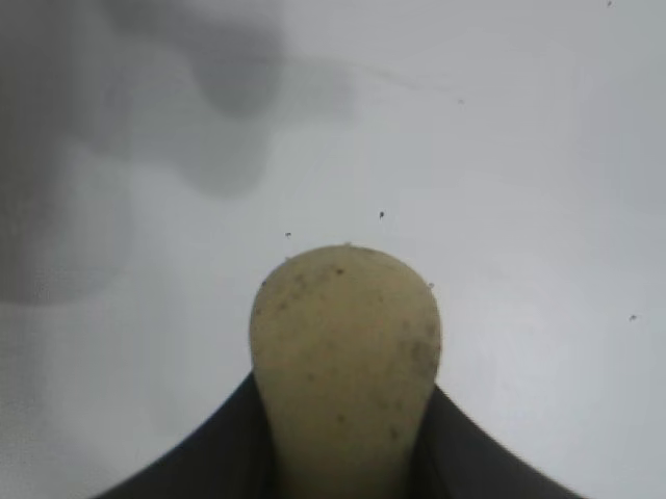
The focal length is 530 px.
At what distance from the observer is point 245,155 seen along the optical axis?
10.30 inches

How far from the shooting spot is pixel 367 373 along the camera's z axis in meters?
0.073

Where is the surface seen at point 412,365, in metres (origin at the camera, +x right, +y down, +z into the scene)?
(0.011, 0.018, 0.077)

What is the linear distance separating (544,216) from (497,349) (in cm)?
7.1

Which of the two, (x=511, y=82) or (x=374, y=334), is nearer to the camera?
(x=374, y=334)

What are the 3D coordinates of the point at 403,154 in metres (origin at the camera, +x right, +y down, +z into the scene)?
(0.032, -0.041, 0.259)

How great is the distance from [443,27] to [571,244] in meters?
0.122

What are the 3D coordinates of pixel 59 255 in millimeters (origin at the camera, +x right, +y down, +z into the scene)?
(-140, 9, 272)

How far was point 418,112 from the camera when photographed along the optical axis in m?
0.256

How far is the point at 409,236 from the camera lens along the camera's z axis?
0.265 m

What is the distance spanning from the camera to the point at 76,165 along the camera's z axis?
0.870ft

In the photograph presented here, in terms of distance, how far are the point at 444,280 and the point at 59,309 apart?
0.647 feet

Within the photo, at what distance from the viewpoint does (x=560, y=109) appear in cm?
25.5

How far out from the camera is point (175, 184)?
265 mm

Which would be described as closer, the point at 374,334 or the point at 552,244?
the point at 374,334

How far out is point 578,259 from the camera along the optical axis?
265mm

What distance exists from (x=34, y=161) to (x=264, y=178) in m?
0.113

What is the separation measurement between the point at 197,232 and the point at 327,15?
0.401 feet

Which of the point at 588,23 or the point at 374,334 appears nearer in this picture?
the point at 374,334

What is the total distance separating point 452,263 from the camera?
0.875 ft

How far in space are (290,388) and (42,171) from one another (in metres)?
0.242
